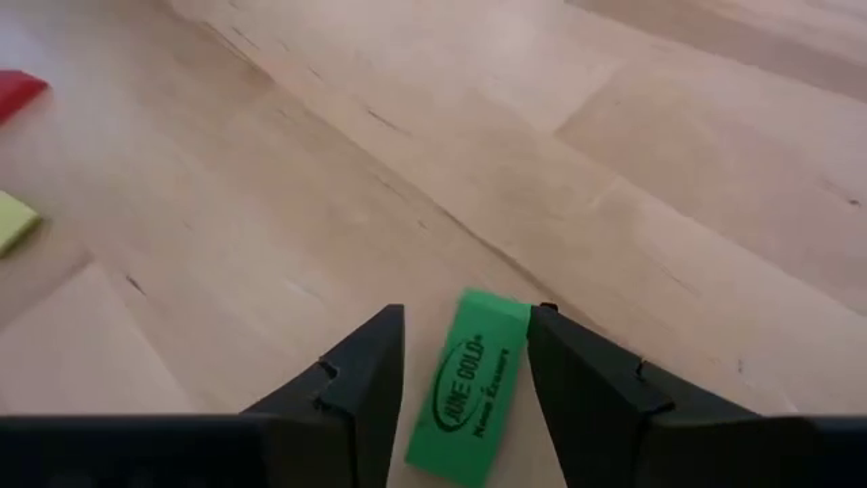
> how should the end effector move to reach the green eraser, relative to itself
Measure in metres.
Head 0.001 meters left, 0.014 meters down and 0.006 meters back.
